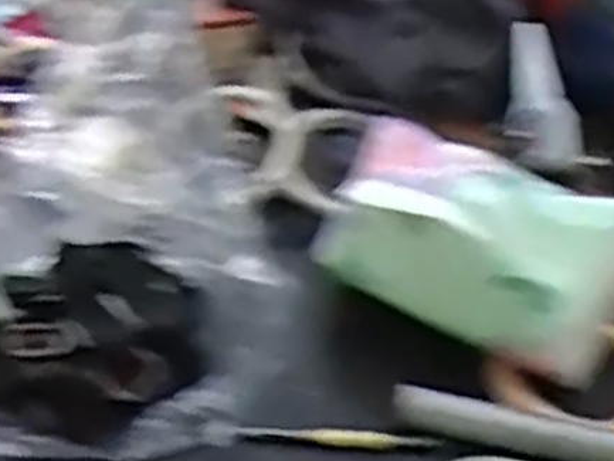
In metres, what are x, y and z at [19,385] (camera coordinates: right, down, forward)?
(-0.134, 0.072, 0.476)

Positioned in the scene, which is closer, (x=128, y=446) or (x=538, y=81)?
(x=128, y=446)

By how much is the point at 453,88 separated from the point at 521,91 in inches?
1.88

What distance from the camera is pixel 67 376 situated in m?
0.479

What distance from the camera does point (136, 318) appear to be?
50.4 centimetres

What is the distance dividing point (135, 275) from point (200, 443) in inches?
4.58

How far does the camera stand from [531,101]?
23.51 inches

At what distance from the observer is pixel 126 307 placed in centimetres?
51.4

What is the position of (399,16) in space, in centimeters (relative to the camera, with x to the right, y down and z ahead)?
(5.9, -13.6, 65.4)

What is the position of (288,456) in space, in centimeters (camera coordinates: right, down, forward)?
(-0.9, 10.5, 48.0)

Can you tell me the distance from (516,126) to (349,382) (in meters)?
0.194

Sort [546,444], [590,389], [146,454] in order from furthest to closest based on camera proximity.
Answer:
[590,389], [546,444], [146,454]

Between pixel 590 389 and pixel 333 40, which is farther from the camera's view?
pixel 333 40

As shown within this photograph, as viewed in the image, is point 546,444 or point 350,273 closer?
point 546,444

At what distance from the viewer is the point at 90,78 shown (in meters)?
0.543

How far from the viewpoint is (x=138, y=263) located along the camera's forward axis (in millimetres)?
533

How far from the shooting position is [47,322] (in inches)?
20.23

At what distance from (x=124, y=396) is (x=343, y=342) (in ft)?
0.590

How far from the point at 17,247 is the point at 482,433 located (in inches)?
9.88

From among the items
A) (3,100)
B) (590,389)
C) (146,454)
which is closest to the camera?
(146,454)

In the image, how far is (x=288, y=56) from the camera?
733 mm

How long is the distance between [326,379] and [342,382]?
0.041ft

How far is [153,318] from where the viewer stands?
502 millimetres
